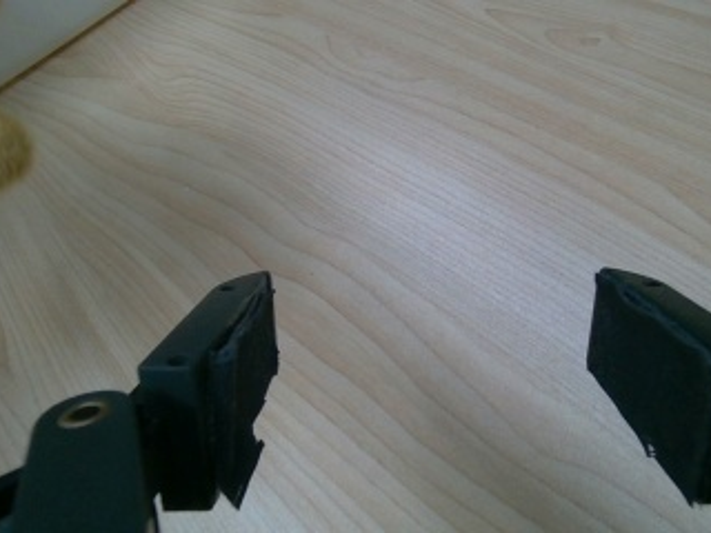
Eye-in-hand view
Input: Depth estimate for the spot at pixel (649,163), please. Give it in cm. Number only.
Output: 18.9
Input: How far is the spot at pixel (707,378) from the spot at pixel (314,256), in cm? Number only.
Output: 16.3
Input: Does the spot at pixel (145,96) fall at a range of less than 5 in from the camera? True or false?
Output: false
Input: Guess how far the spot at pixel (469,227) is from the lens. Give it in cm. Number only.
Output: 19.7
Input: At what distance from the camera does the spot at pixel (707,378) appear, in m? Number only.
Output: 0.061
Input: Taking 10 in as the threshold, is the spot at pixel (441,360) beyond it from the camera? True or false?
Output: false
